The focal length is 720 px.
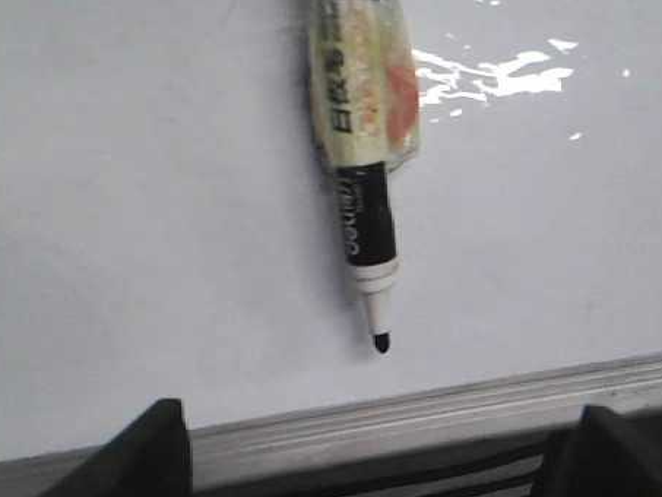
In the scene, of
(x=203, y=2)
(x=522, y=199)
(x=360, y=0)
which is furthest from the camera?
(x=522, y=199)

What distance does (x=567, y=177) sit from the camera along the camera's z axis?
0.215 metres

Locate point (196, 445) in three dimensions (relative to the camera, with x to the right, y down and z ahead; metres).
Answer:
(-0.041, 0.060, 0.225)

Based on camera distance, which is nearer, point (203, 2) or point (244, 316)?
point (203, 2)

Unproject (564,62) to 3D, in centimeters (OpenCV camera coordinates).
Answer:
(6.8, -5.4, 20.5)

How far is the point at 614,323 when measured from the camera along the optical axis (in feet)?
0.764

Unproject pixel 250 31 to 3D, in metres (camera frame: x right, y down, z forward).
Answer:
(-0.021, -0.058, 0.195)

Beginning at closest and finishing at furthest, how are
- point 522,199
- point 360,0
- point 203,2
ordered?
point 360,0
point 203,2
point 522,199

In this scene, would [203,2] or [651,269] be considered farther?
[651,269]

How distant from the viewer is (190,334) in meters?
0.217

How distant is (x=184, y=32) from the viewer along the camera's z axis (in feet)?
0.637

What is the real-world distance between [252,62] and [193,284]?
66mm

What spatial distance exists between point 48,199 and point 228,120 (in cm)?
5.3

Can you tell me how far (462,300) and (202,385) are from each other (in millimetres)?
84

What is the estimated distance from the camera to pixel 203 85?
7.79 inches

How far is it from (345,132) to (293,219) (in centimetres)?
4.1

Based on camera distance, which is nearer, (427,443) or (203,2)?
(203,2)

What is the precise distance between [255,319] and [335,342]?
2.6 cm

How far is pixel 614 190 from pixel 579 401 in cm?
7.1

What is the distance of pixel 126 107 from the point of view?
0.198 metres

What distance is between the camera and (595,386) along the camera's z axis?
236 millimetres

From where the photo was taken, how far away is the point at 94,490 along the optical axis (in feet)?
0.280

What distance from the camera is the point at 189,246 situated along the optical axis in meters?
0.210
